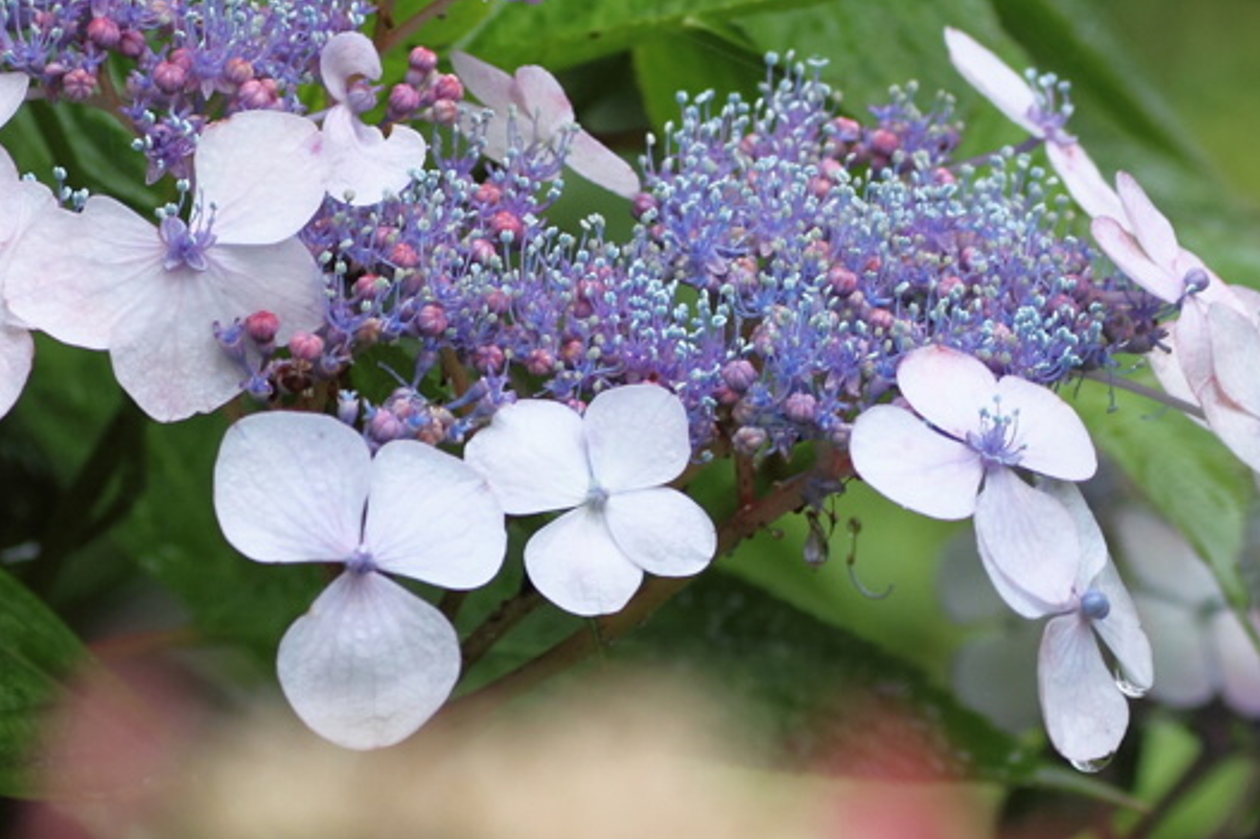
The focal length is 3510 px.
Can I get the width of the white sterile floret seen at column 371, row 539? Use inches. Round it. ~1 inch
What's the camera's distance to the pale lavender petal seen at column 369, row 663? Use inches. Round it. ~11 inches
